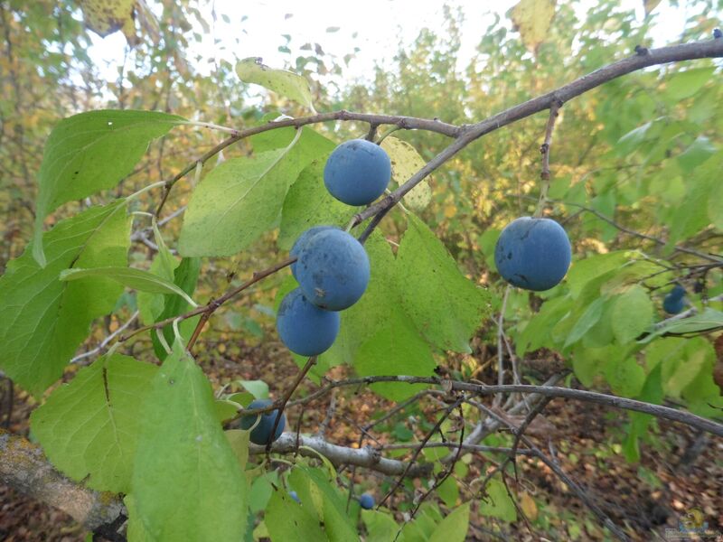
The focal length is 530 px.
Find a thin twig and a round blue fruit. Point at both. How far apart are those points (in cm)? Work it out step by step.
Thin twig: at (214, 303), depth ~ 9.2 cm
Round blue fruit: at (333, 270), depth ~ 9.1 cm
Difference across the image ~ 2.1 cm
Depth difference = 9.2 - 9.1 = 0.1 cm
Total distance = sqrt(difference across the image**2 + depth difference**2) = sqrt(2.1**2 + 0.1**2) = 2.1 cm
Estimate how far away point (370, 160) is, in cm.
11.1
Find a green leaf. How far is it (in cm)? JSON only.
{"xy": [381, 330], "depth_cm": 13.6}
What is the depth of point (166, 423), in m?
0.086
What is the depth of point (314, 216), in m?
0.120
